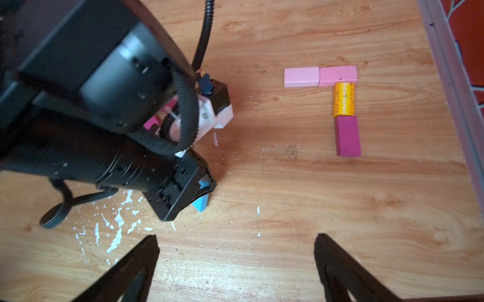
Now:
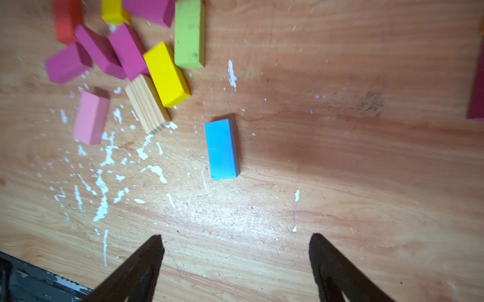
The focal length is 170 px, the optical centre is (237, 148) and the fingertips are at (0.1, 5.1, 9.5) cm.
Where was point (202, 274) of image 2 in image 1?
[194, 285]
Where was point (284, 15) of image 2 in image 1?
[242, 109]
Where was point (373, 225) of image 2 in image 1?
[305, 223]
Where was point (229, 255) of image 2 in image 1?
[214, 263]
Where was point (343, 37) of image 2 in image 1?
[273, 119]
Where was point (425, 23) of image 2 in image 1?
[308, 113]
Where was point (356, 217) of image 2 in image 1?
[295, 220]
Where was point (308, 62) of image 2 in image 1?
[256, 132]
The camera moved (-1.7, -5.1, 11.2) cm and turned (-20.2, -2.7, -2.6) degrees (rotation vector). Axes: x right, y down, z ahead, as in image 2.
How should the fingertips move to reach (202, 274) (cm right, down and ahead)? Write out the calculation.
In image 1: (194, 285)
Lens distortion: small
Without the rotation = (194, 285) rotated by (20.2, 2.7, 2.6) degrees = (205, 203)
Shift in y = 203 - 274 = -71 px
Pixels from centre = 203 - 148 = 55 px
Depth = (focal length * move down - pixels from centre * move ahead) / shift = (170 * (-5.1) - 55 * 11.2) / (-71) = (-867 - 616) / (-71) = -1483 / (-71) = 20.9 cm
Right of the camera ~ -4.2 cm
Down from the camera ~ 14.6 cm
Offset = (right, down, depth) - fingertips = (-4.2, 14.6, 20.9) - (0.1, 5.1, 9.5) = (-4.3, 9.5, 11.4) cm
Would the fingertips close on that exact spot? no
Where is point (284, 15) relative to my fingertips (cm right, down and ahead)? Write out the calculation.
In image 1: (242, 109)
Lens distortion: small
Without the rotation = (242, 109) rotated by (20.2, 2.7, 2.6) degrees = (255, 37)
Shift in x = 255 - 284 = -29 px
Pixels from centre = 255 - 237 = 18 px
Depth = (focal length * move right - pixels from centre * move ahead) / shift = (170 * (-1.7) - 18 * 11.2) / (-29) = (-289 - 201.6) / (-29) = -490.6 / (-29) = 16.9 cm
Right of the camera ~ 4.7 cm
Down from the camera ~ -12.4 cm
Offset = (right, down, depth) - fingertips = (4.7, -12.4, 16.9) - (0.1, 5.1, 9.5) = (4.6, -17.5, 7.4) cm
Would the fingertips close on that exact spot? no
